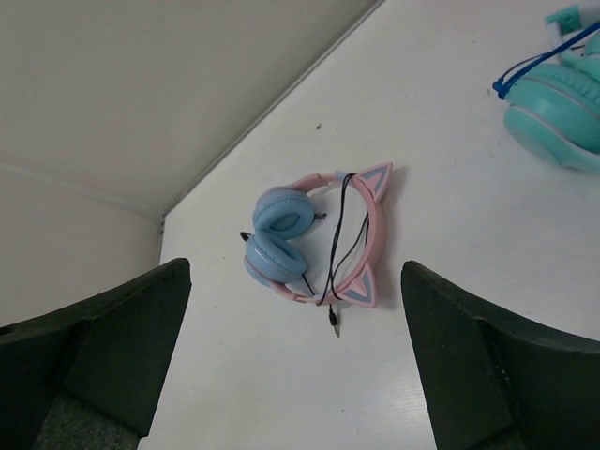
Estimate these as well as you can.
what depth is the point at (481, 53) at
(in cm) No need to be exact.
about 42 cm
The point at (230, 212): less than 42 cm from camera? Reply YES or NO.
NO
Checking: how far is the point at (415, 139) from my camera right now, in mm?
about 448 mm
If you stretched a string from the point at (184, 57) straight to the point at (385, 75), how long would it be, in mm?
about 388 mm
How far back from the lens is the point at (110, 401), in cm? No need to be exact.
about 9 cm
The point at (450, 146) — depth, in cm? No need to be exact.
about 41 cm
